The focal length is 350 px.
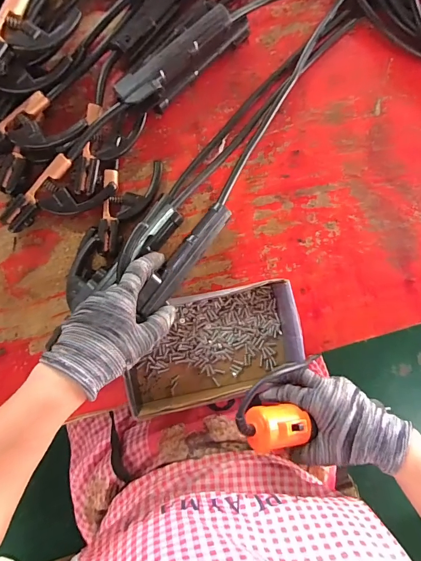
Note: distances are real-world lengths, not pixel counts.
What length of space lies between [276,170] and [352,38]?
206 mm

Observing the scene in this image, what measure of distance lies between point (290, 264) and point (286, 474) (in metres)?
0.244

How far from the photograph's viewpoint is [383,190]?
0.474 metres

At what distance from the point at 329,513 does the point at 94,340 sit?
0.817 feet

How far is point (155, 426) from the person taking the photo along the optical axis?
46.3 centimetres

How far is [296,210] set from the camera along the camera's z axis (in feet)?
1.503

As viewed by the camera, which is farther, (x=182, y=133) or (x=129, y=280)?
(x=182, y=133)

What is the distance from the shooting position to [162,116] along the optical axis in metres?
0.436

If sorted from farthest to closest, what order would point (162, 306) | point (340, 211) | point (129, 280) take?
point (340, 211), point (162, 306), point (129, 280)

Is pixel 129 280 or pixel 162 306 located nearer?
pixel 129 280

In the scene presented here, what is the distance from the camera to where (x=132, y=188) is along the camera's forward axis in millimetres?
429

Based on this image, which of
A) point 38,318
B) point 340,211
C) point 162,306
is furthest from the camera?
point 340,211

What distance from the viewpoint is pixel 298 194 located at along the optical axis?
458mm

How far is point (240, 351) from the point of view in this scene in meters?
0.439

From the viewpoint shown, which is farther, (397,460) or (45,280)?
(45,280)

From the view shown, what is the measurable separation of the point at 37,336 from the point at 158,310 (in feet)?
0.562

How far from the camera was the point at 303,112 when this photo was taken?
1.507 ft

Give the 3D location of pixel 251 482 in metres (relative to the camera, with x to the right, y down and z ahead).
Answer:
(0.042, 0.210, 0.365)

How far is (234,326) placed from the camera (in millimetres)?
436

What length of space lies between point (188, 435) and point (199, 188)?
1.031 ft

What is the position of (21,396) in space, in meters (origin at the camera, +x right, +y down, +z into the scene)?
(-0.155, 0.096, 0.289)

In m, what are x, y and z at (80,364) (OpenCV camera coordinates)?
(-0.105, 0.068, 0.284)

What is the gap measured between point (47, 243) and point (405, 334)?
119.5 centimetres
